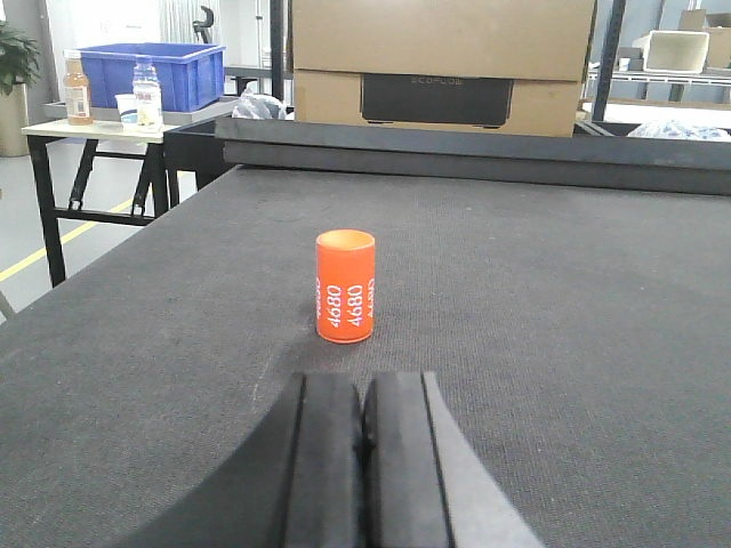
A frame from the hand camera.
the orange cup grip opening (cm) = 4.3
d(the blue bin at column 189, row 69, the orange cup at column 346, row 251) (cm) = 128.6
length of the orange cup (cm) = 8.7
